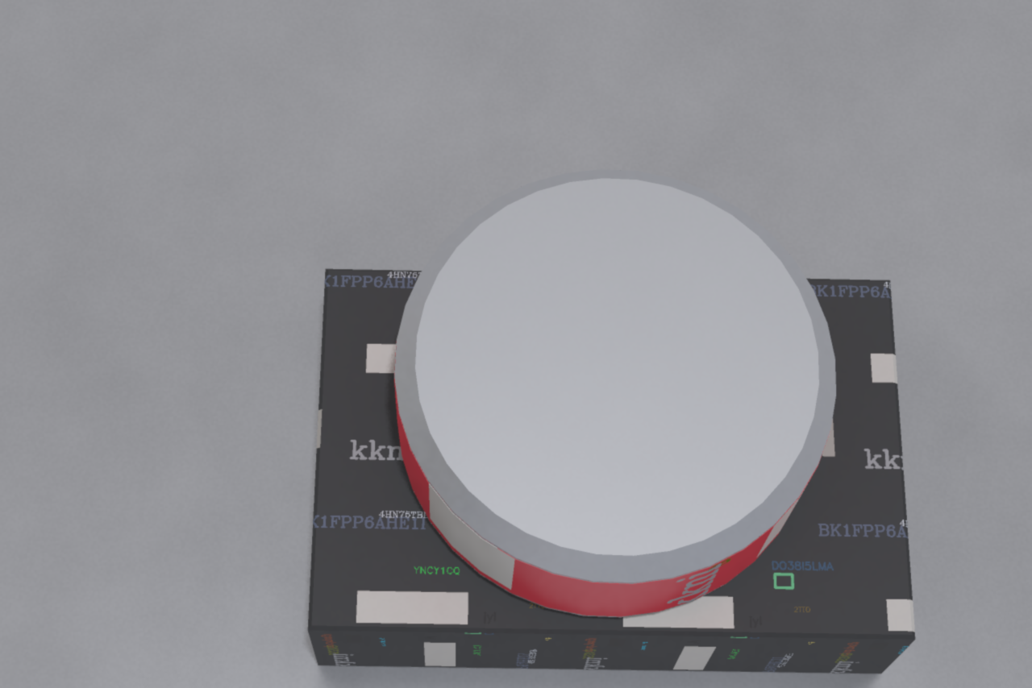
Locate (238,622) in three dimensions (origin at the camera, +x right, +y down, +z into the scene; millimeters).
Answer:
(-60, 60, 415)

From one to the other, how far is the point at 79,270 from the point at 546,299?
0.427 feet

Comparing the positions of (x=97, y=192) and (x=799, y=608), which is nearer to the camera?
(x=799, y=608)

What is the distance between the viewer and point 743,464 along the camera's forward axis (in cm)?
35.8

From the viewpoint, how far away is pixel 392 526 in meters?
0.388

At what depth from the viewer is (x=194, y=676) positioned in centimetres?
41.0

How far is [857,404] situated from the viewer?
40.1 centimetres

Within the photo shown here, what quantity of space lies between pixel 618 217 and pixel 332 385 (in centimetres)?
7.1

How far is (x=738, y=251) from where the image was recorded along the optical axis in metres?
0.375

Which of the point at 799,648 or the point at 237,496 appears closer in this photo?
the point at 799,648

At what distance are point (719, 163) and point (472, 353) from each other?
0.391 feet

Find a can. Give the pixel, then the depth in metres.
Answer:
[612, 391], 0.363 metres

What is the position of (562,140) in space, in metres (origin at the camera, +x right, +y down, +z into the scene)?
(0.011, -0.049, 0.460)

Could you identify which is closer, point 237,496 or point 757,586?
point 757,586

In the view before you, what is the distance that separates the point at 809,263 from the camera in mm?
450

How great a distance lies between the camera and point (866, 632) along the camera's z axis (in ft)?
1.257

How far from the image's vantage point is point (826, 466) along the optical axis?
1.299 feet

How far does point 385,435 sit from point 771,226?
0.376 ft
